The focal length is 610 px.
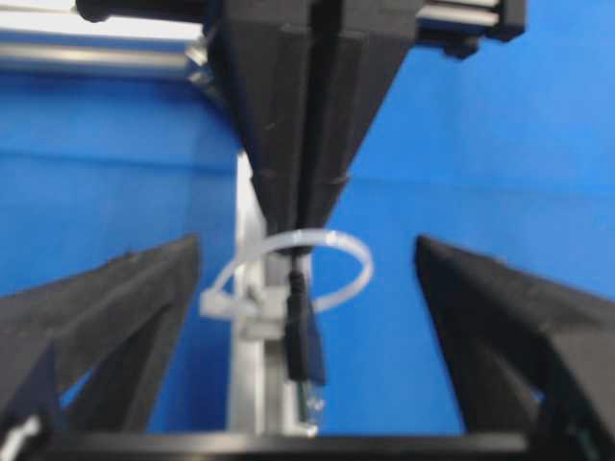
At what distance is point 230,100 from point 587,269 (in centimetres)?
19.9

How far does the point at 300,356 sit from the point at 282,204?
46 millimetres

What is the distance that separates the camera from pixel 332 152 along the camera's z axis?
18.5 cm

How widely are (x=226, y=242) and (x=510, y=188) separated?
15.1cm

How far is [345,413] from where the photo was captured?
0.775 feet

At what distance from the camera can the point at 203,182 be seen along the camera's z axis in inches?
11.60

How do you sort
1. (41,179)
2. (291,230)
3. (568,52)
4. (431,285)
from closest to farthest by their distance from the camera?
1. (431,285)
2. (291,230)
3. (41,179)
4. (568,52)

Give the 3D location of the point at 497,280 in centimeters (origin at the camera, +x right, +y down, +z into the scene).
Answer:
(3.6, 1.0, 10.9)

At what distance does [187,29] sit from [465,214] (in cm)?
17.0

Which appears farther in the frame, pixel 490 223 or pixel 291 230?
pixel 490 223

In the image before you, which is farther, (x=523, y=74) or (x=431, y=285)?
(x=523, y=74)

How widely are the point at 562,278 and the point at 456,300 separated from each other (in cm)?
18.9

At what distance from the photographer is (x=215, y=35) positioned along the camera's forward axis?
18.1 centimetres

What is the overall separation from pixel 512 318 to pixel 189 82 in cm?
27.2

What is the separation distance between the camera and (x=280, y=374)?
21.3 centimetres

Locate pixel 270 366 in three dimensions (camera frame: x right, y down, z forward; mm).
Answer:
(-9, 49, 214)

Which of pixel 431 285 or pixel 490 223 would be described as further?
pixel 490 223

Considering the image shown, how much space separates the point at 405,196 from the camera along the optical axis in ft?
1.000

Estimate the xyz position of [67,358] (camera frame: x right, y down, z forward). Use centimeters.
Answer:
(-3.2, 1.8, 8.5)

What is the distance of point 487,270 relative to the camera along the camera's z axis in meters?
0.116

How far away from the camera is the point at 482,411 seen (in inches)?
4.77

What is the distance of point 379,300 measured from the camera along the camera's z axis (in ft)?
0.878

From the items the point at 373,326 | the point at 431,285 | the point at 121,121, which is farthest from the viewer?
the point at 121,121
